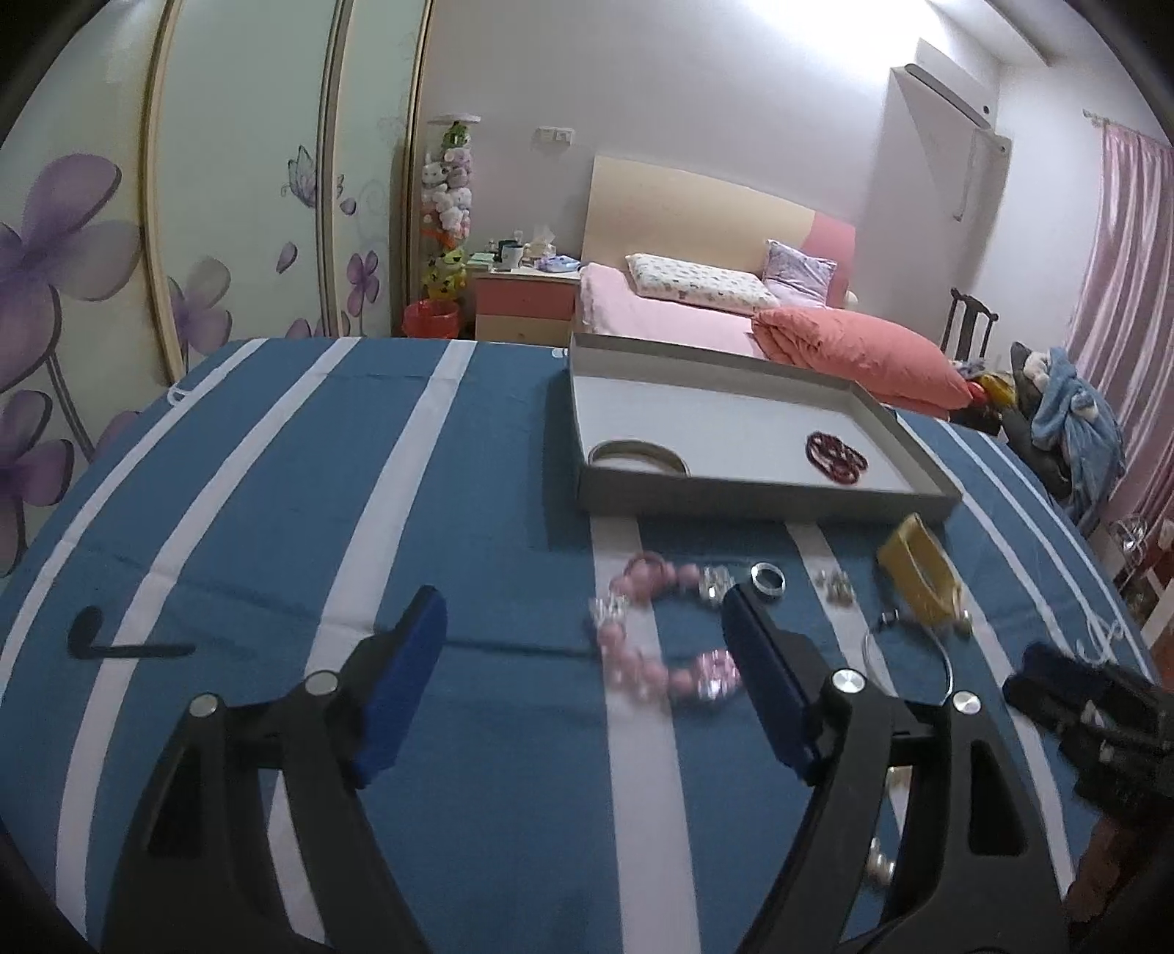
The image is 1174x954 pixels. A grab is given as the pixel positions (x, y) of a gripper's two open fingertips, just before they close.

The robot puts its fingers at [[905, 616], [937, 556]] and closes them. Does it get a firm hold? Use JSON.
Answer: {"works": true}

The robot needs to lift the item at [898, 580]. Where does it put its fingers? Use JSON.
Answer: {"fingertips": [[872, 542], [960, 625]]}

